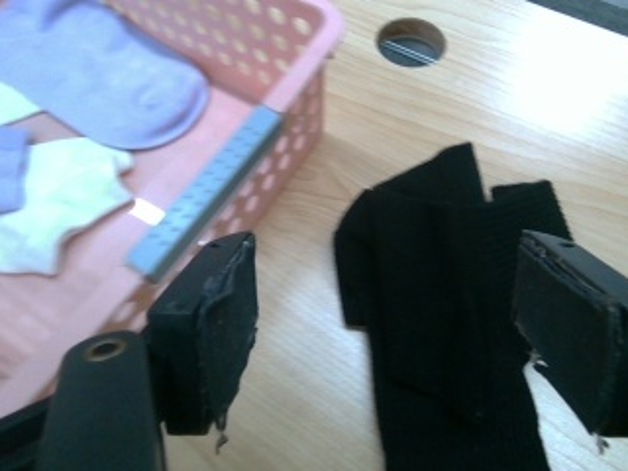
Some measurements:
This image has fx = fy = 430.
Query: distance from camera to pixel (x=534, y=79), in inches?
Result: 10.9
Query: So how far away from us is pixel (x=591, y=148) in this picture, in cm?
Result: 25.2
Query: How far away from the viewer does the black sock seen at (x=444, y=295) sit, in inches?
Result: 7.2
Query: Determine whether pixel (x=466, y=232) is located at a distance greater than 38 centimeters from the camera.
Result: No.
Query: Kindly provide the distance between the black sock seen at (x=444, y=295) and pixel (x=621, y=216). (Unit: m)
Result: 0.135
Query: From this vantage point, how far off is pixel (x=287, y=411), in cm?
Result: 20.2
